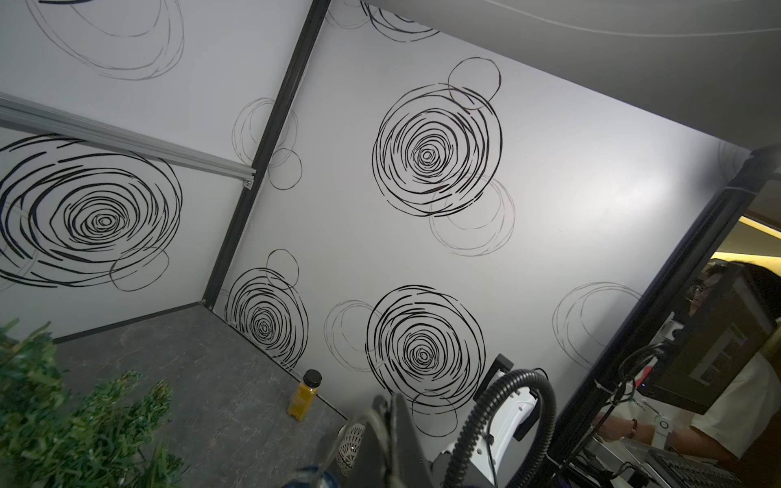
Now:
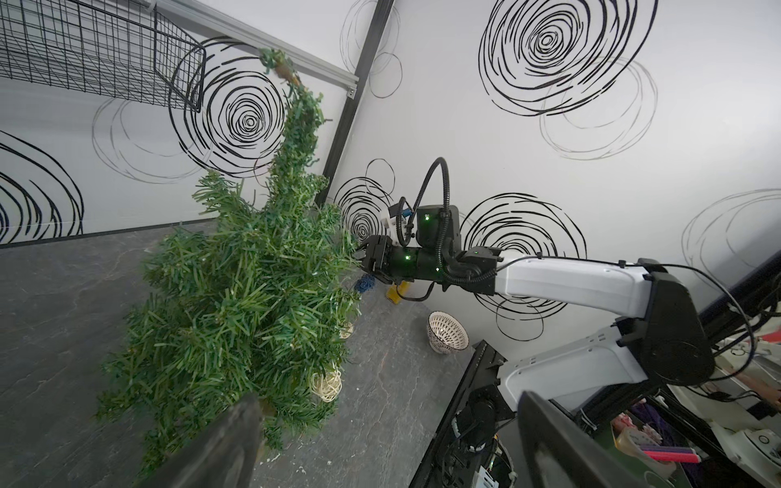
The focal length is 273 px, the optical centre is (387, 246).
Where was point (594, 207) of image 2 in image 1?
[483, 298]
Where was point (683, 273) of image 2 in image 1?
[558, 358]
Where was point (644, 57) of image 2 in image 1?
[500, 176]
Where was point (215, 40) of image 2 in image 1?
[47, 137]
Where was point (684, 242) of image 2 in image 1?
[554, 327]
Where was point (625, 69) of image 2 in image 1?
[488, 184]
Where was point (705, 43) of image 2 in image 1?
[537, 171]
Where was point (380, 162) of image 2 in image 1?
[282, 253]
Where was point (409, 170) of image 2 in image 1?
[314, 263]
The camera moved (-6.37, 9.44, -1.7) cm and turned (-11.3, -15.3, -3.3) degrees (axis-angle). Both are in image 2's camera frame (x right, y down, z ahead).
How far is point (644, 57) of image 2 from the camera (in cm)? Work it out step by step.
Same point in image 1: (500, 176)
Lens distortion: small, but non-square pixels can throw off triangulation
Estimated depth ≈ 53.0 cm
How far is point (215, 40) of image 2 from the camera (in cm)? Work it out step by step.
Same point in image 1: (47, 137)
Lens distortion: small, but non-square pixels can throw off triangulation
Estimated depth ≈ 54.3 cm
